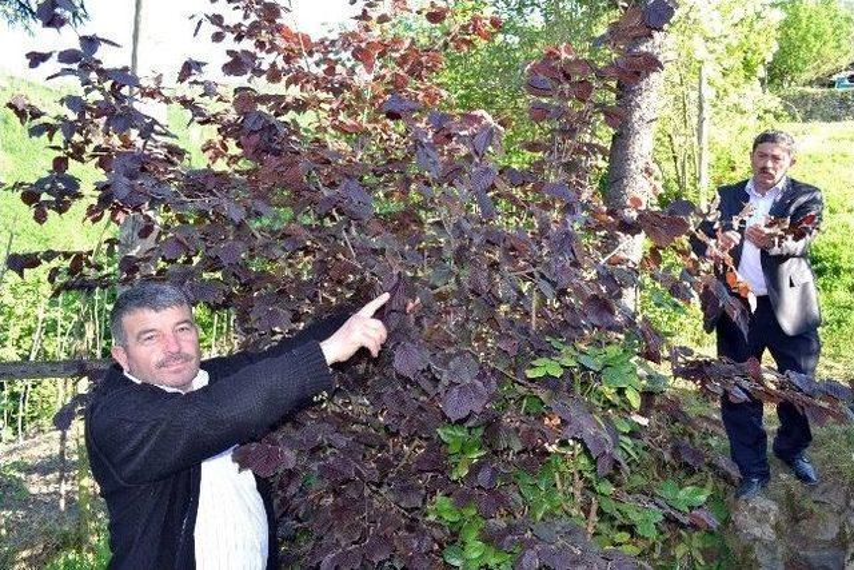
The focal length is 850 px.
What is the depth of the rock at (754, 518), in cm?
401.6
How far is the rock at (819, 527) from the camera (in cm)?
410.2
